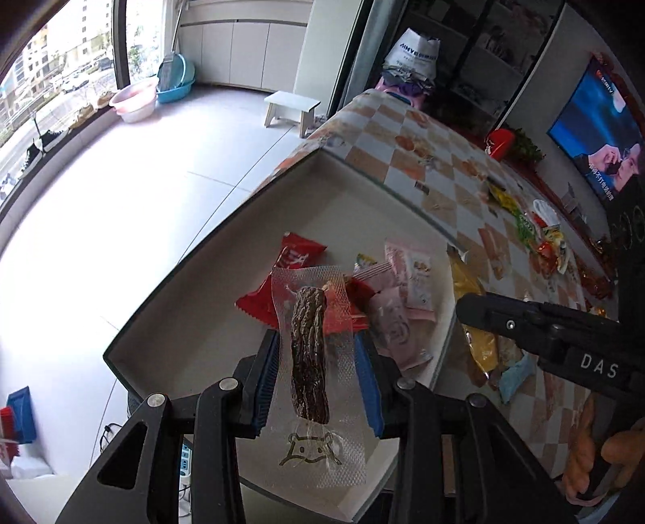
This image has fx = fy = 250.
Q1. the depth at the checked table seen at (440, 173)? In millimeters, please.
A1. About 375 millimeters

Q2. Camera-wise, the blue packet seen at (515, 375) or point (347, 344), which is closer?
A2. Point (347, 344)

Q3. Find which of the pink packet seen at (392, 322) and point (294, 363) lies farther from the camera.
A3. The pink packet seen at (392, 322)

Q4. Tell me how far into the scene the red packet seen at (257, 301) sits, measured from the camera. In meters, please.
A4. About 0.172 meters

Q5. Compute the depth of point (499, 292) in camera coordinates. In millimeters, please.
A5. About 276 millimeters

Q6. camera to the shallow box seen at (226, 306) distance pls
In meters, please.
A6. About 0.184 meters

